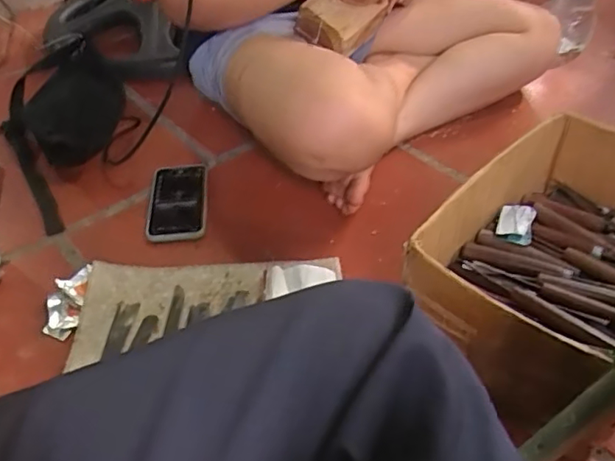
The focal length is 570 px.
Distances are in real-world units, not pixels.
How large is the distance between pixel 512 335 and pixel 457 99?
55.4cm

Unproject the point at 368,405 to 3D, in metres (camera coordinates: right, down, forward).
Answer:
(0.035, 0.100, 0.329)

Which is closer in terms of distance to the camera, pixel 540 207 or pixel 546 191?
pixel 540 207

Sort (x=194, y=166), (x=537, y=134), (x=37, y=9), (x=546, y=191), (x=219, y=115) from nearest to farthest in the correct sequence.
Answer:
(x=537, y=134), (x=546, y=191), (x=194, y=166), (x=219, y=115), (x=37, y=9)

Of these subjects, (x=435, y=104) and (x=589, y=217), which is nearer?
(x=589, y=217)

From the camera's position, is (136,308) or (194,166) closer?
(136,308)

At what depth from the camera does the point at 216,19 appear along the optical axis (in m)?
0.882

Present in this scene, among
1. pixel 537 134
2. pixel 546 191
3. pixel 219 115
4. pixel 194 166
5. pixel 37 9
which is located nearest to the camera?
pixel 537 134

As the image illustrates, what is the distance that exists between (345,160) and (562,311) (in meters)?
0.279

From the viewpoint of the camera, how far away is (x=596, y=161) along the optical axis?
677 millimetres

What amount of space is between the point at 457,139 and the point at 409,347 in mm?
661

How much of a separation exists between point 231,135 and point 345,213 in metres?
0.286

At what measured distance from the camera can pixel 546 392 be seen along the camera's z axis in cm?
47.9

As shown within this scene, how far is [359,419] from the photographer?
0.327 metres

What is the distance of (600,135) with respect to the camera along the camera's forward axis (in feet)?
2.173

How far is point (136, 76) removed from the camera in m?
1.053

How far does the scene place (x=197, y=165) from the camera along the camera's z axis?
2.848 ft

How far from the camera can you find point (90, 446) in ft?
1.025

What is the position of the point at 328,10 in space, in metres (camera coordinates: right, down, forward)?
(0.030, -0.311, 0.811)

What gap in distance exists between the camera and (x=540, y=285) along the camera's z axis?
599 millimetres

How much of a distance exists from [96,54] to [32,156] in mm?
274

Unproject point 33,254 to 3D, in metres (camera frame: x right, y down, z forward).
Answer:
(-0.356, 0.031, 0.747)

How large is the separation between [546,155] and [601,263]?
16.0cm
